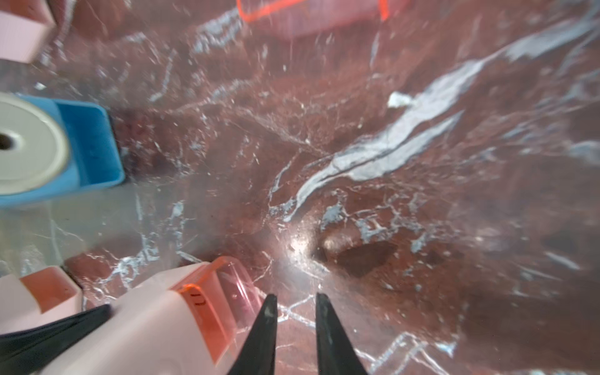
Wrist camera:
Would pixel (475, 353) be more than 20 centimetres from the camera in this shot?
no
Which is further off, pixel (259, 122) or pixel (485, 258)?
pixel (259, 122)
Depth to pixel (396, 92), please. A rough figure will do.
about 9 centimetres
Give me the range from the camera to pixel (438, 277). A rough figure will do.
about 9 centimetres
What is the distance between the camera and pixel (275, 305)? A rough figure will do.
about 9 centimetres
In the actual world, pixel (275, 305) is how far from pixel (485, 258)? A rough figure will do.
about 9 centimetres
